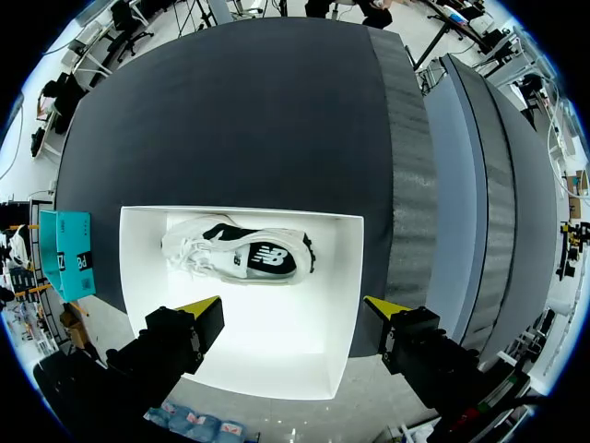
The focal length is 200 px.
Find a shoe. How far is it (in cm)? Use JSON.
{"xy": [207, 246], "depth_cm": 28.8}
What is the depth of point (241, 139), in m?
0.364
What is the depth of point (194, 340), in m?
0.069
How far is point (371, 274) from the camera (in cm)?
36.3
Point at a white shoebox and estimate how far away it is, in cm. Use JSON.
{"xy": [281, 346], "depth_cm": 36.6}
